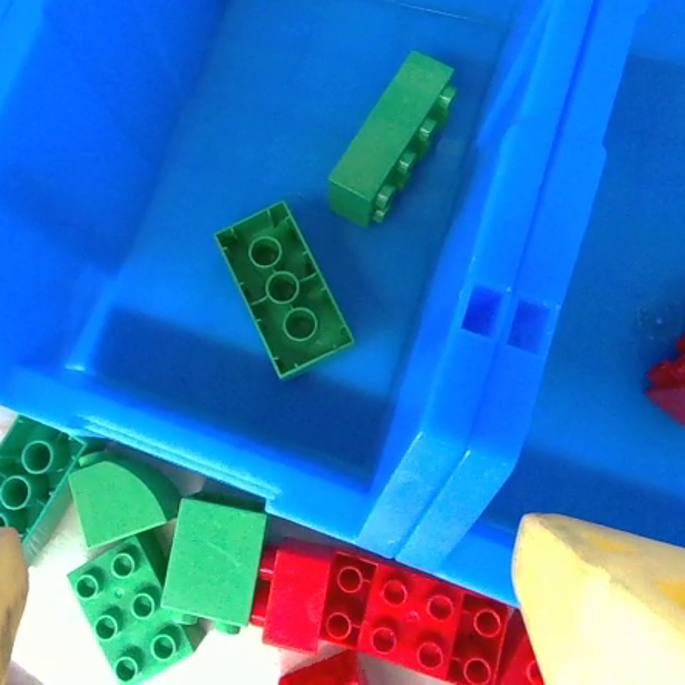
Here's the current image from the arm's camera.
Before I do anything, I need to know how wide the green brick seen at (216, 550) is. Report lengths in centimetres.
3.1 centimetres
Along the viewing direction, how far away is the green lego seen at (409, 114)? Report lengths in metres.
0.231 metres
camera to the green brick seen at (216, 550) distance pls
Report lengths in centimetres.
21.2 centimetres
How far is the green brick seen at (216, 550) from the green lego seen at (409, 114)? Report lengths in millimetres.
177 millimetres
